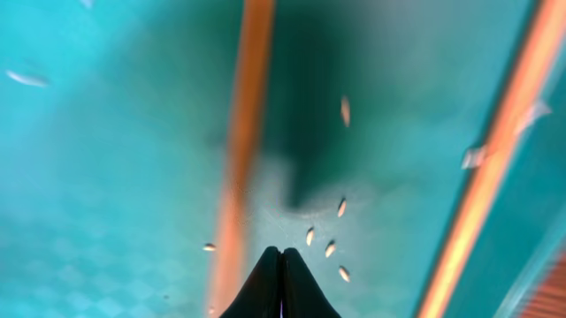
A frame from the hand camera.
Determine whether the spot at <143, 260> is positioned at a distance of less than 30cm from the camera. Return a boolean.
True
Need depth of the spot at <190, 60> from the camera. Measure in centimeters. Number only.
9.3
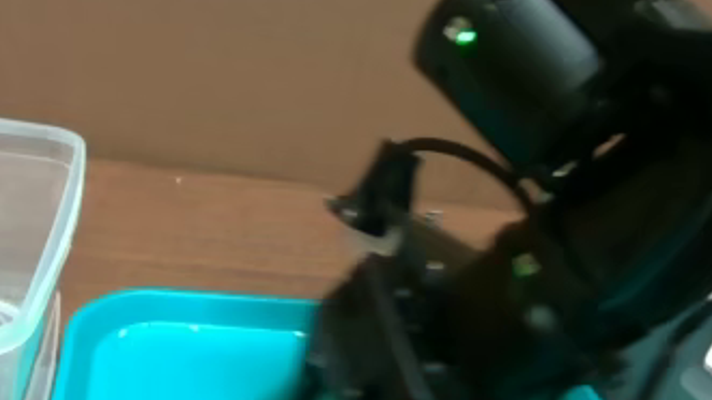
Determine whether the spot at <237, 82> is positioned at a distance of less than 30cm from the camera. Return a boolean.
False
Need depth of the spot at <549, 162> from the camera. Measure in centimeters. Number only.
22.9
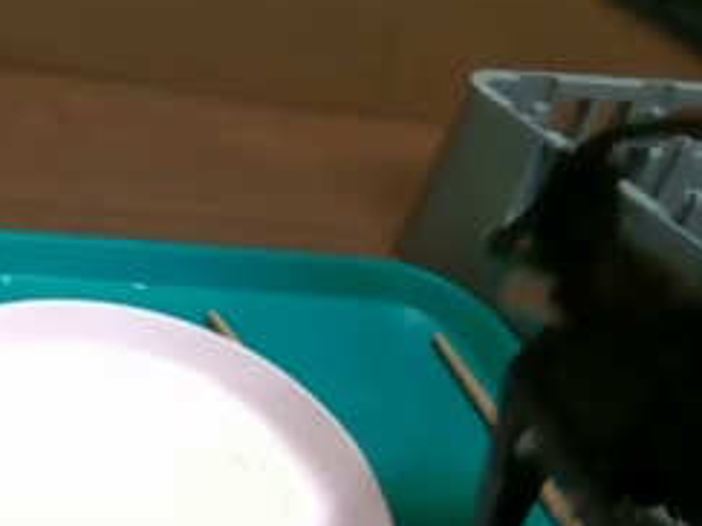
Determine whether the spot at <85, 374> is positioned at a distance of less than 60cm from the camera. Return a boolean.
True
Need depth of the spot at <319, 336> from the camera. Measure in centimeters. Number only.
42.9
